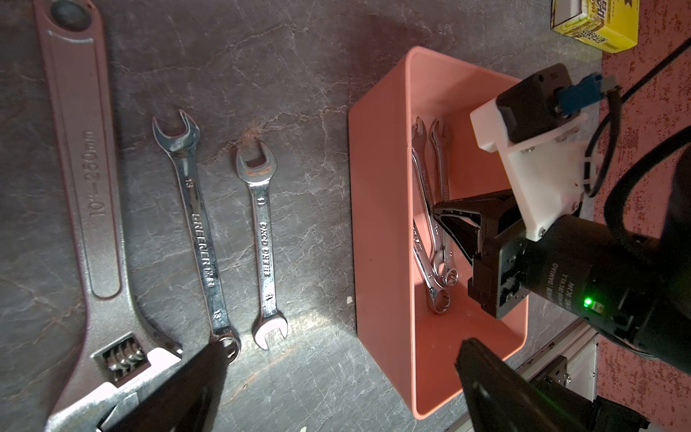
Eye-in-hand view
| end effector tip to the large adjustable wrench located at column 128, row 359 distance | 14.1cm |
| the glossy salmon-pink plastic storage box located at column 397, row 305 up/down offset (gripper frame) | down by 4.2cm |
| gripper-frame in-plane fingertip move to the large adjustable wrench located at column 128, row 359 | left by 12.9cm; down by 5.0cm |
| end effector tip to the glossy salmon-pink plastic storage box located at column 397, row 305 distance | 8.5cm |
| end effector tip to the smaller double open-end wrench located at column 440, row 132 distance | 25.3cm |
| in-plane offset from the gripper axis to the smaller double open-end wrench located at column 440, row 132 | right by 11.1cm; up by 4.1cm |
